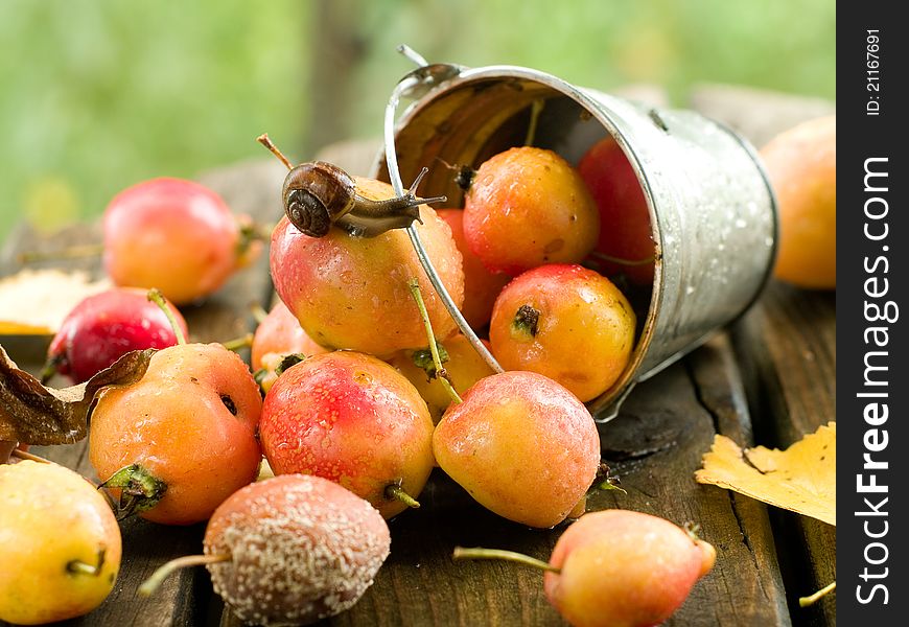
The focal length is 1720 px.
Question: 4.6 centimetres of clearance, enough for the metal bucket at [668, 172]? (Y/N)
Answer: N.

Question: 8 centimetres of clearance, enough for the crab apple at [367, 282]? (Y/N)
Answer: Y.

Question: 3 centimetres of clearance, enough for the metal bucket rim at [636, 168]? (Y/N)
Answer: N.

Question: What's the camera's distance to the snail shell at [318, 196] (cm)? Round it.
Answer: 30 centimetres.

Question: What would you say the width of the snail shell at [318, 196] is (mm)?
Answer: 13 millimetres.

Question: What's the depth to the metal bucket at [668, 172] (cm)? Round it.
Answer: 34 centimetres.

